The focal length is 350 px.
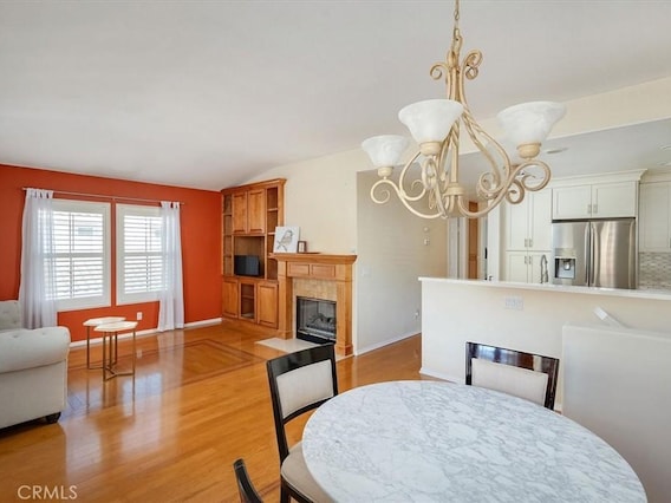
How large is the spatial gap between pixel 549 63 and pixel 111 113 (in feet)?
12.2

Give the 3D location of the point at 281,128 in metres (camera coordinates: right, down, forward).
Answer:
(-0.58, -1.33, 3.78)

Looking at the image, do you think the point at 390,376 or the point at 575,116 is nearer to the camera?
the point at 575,116

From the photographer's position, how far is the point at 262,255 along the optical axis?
637cm

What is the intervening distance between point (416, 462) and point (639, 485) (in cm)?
61

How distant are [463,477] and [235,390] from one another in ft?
9.41

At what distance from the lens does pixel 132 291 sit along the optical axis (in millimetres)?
5492

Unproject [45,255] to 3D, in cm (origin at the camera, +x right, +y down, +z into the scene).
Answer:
(-383, 5, 462)

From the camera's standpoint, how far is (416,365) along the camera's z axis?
4.17 metres

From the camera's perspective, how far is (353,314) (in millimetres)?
4633

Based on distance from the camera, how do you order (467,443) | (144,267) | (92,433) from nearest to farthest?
(467,443)
(92,433)
(144,267)

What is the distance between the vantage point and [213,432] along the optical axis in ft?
8.71

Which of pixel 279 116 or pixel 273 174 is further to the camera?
pixel 273 174

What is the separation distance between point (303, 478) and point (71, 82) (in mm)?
3195

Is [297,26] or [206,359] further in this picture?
[206,359]

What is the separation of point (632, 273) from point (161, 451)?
17.1 feet

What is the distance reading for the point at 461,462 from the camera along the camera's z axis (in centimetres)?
111

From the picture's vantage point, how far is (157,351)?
473 centimetres

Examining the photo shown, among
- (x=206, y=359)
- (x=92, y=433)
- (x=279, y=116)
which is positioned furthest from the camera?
(x=206, y=359)

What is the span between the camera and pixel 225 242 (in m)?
6.64

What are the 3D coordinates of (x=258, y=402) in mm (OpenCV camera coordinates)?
(-705, 1371, 3190)

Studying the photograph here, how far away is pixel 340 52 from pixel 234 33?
0.68m

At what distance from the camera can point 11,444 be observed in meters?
2.50
